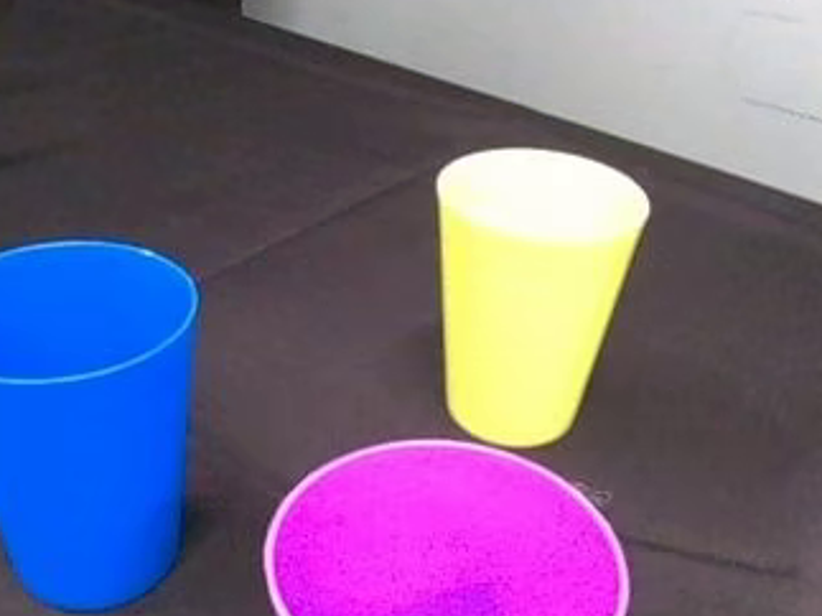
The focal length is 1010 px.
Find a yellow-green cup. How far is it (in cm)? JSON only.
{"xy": [528, 372], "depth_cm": 30.9}
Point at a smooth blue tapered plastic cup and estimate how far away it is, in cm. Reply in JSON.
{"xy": [59, 347], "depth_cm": 27.0}
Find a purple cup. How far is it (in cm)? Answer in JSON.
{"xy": [449, 584], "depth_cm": 21.8}
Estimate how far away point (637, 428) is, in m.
0.344
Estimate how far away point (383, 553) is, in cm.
21.1
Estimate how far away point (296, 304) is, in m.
0.398
